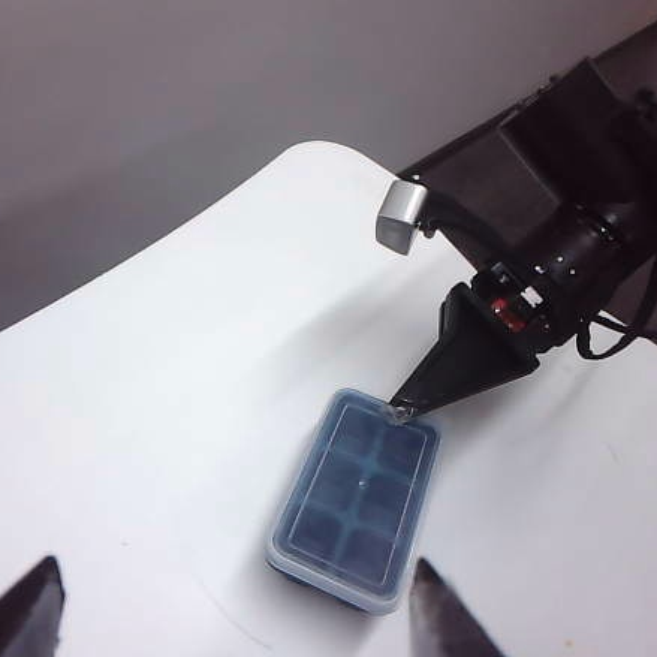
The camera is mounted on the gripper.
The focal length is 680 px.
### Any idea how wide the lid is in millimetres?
~65 millimeters.

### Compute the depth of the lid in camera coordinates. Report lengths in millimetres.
~347 millimeters.

